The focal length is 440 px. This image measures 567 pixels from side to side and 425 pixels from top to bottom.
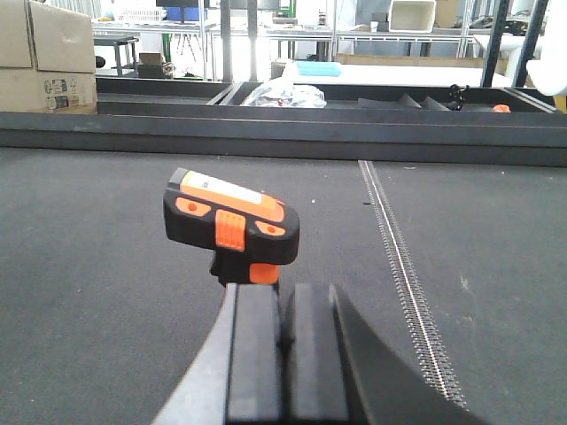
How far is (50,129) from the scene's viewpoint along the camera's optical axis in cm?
93.7

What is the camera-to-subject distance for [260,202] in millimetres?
337

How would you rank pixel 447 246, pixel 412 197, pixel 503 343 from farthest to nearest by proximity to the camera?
pixel 412 197, pixel 447 246, pixel 503 343

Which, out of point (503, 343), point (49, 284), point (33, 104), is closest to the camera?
point (503, 343)

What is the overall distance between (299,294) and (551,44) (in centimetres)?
163.5

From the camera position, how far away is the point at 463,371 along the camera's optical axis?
0.402m

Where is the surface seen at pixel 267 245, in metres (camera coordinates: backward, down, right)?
(-0.322, 0.034, -0.010)

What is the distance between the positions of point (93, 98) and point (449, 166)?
90.7 centimetres

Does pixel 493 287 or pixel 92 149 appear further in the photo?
pixel 92 149

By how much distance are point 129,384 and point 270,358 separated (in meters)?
0.345

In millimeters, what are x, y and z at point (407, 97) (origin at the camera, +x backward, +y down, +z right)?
(-1834, -424, 521)

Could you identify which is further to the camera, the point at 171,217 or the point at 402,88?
the point at 402,88

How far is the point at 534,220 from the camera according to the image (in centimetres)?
67.3

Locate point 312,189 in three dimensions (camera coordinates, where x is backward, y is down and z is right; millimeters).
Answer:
(-776, -18, 54)

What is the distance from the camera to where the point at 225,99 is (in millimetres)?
1606

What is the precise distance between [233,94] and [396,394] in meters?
1.688

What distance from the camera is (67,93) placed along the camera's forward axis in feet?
3.430

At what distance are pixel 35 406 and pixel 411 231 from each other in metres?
0.493

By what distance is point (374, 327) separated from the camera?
1.488 feet

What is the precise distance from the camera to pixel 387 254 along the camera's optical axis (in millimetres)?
581

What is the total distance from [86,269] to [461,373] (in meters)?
0.430

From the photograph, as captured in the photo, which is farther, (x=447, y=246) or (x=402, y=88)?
(x=402, y=88)

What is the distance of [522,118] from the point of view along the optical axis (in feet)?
3.606
